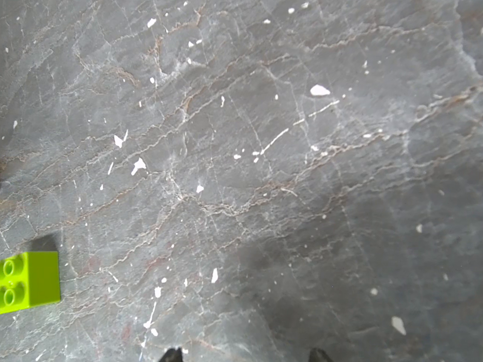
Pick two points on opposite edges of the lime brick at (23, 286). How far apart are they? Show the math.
Real size ≈ 3.2 cm
Endpoints: (17, 254), (28, 308)
Size in the image = √((28 - 17)² + (308 - 254)²) = 55 px
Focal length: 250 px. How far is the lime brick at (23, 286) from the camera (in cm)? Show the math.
Distance = focal length · real size / size in the image = 250 · 3.2 / 55 = 14.5 cm
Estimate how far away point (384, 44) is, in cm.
11.8
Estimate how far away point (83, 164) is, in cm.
17.3
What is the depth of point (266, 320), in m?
0.12
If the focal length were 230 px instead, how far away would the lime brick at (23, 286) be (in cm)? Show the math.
Distance = focal length · real size / size in the image = 230 · 3.2 / 55 = 13.4 cm
